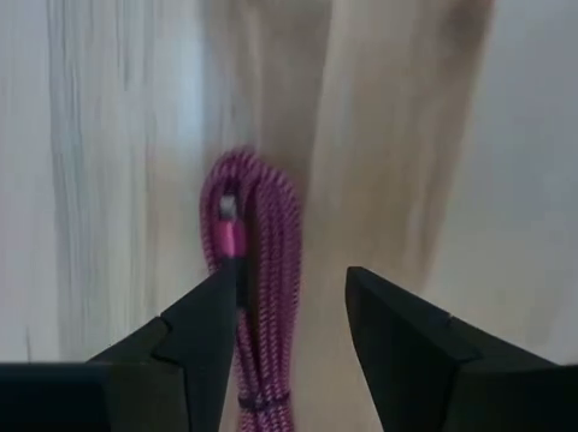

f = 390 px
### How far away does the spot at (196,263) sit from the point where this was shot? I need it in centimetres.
Approximately 13.9 cm

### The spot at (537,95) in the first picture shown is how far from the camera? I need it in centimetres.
Approximately 12.0 cm

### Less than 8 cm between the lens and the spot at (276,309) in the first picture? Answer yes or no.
No

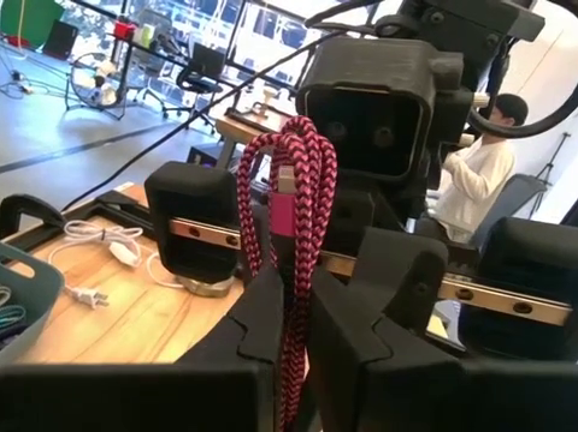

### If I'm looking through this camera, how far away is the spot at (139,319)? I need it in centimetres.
Approximately 51.7 cm

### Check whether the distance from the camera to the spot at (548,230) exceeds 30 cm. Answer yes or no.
No

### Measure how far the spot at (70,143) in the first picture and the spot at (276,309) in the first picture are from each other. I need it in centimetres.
Approximately 9.1 cm

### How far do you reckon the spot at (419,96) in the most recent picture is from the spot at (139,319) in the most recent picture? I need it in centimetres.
Approximately 48.6 cm

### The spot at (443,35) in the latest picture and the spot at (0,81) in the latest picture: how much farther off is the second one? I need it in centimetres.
Approximately 350.8 cm

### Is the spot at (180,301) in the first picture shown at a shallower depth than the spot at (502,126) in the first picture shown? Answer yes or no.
Yes

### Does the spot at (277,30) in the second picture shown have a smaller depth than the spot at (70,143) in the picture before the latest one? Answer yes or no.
No

